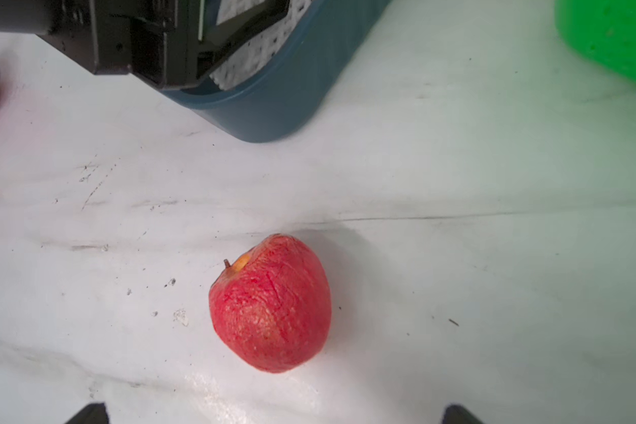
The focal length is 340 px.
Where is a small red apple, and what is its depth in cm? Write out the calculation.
Position in the image: (269, 292)
Endpoints: (218, 335), (326, 278)
Span in pixels = sqrt((326 - 218)^2 + (335 - 278)^2) = 122 px
Actual span: about 5.5 cm
Depth = focal length * actual span / span in pixels = 340 * 5.5 / 122 = 15.3 cm
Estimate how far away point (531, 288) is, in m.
0.15
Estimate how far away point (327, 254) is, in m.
0.20
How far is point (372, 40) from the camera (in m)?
0.22
